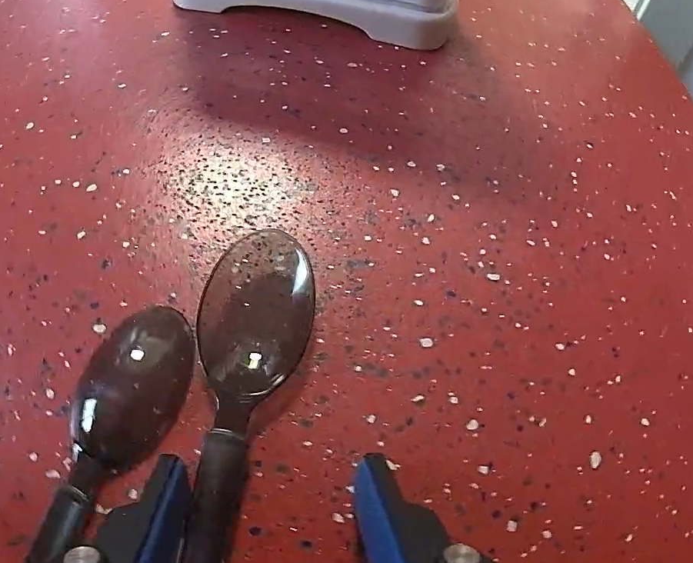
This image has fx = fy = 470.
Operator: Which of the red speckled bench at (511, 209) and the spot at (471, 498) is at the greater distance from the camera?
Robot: the red speckled bench at (511, 209)
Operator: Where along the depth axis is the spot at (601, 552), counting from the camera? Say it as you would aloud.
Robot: twelve centimetres
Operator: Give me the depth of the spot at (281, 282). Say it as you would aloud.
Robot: thirteen centimetres
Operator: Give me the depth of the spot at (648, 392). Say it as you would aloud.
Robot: fifteen centimetres
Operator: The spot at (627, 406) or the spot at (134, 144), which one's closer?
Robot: the spot at (627, 406)
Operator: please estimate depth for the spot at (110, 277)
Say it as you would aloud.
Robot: fourteen centimetres
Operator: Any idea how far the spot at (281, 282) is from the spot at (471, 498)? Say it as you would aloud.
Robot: eight centimetres
